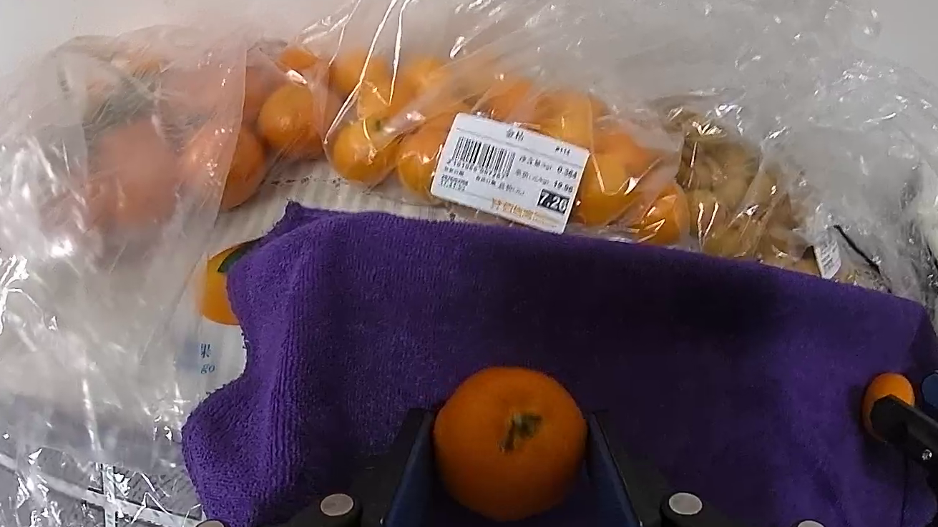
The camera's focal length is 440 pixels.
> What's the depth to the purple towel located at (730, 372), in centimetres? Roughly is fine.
Depth: 16 centimetres.
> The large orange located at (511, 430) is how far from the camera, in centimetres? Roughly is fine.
Maybe 10 centimetres.
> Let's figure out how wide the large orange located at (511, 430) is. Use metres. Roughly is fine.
The large orange located at (511, 430): about 0.04 metres.
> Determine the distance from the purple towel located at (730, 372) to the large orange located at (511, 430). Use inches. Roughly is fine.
4 inches or so.
